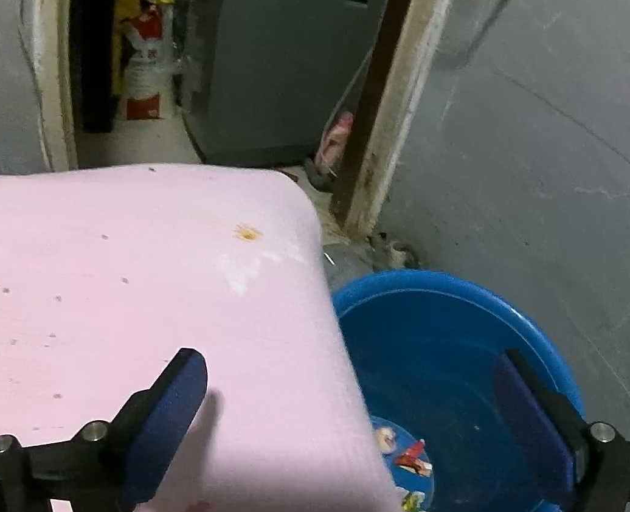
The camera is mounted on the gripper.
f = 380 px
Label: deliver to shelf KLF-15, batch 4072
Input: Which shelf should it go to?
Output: It should go to shelf KLF-15.
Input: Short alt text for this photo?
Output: Gripper above a pink surface and blue bin
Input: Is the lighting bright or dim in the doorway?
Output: Dim
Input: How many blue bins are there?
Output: One blue bin
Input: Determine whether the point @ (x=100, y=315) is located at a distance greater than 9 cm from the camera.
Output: Yes
